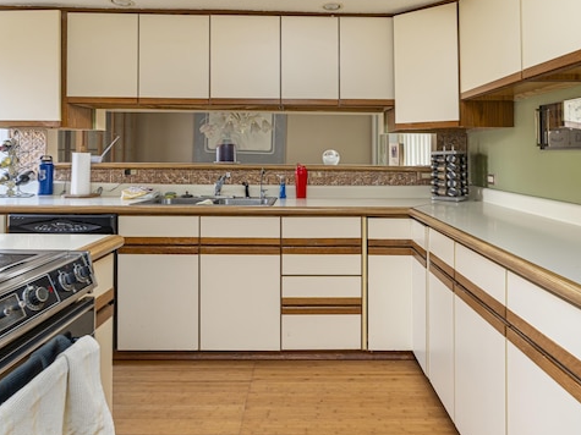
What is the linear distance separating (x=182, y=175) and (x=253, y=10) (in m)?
1.18

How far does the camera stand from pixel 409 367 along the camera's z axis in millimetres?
2566

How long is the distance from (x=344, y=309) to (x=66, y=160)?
84.7 inches

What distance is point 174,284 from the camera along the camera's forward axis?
2.56m

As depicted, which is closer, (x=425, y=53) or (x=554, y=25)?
(x=554, y=25)

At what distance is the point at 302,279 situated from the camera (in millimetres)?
2585

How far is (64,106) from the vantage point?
2775 millimetres

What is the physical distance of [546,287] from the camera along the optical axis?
109 centimetres

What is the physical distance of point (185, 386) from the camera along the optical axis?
91.2 inches

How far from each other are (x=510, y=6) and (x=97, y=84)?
2315mm

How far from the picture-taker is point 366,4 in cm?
269

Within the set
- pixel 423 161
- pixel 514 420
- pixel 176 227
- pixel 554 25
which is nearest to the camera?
pixel 514 420

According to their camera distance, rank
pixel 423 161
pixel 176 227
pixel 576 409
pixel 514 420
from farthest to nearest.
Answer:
1. pixel 423 161
2. pixel 176 227
3. pixel 514 420
4. pixel 576 409

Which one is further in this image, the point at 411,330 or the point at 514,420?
the point at 411,330

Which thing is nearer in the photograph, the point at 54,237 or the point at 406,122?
the point at 54,237

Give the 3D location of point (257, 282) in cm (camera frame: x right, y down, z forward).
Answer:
(-19, 37, 257)

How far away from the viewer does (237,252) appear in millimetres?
2554

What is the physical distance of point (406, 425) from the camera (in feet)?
6.57

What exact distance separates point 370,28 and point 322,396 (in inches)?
85.9

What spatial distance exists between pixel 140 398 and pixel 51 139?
1911 millimetres

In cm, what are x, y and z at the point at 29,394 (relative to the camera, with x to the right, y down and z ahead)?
(-48, 33, 82)

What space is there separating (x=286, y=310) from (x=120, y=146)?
1635 millimetres

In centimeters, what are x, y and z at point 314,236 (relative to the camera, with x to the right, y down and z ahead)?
(14, 11, 257)
